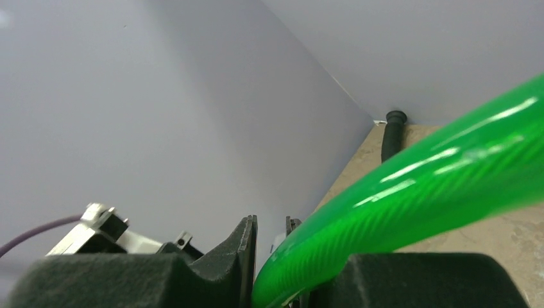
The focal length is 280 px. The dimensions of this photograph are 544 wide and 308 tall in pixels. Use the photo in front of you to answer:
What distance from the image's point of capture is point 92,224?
0.212m

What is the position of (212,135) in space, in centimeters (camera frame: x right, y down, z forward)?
(-17.3, -6.0, 75.1)

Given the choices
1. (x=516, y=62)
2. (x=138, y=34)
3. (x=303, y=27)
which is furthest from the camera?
(x=303, y=27)

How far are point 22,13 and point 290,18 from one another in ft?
1.951

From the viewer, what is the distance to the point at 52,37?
607mm

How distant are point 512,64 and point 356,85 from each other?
397 millimetres

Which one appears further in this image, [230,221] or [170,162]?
[230,221]

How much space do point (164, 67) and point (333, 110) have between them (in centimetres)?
49.4

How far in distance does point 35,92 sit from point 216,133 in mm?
406

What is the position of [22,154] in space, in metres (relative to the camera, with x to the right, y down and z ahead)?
(-0.574, -0.006, 0.620)

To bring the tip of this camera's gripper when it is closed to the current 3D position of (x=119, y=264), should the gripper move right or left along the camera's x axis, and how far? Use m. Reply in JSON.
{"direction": "left", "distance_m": 0.016}

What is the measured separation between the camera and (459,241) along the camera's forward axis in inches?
18.63

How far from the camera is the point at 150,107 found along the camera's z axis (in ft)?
2.268

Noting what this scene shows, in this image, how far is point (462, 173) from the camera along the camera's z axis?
0.047 meters

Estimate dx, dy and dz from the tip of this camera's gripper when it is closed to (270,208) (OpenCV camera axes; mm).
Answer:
(-17, 119, 690)

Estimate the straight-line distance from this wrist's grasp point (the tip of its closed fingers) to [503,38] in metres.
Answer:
0.470

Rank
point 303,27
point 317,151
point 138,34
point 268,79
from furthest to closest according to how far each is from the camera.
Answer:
point 317,151, point 268,79, point 303,27, point 138,34

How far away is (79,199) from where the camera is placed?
668 millimetres

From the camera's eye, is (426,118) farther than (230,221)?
No

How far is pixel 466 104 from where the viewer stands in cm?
56.6

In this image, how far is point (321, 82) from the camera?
836 millimetres

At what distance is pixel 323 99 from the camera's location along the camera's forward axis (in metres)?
0.846

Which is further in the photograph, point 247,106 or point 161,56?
point 247,106

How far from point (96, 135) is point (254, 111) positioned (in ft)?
1.295

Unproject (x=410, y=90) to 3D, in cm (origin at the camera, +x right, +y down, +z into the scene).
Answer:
(31.4, -15.7, 64.9)

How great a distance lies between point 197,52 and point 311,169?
46.2 centimetres

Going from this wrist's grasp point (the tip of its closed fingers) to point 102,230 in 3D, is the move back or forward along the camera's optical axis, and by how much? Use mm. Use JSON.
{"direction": "forward", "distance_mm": 67}
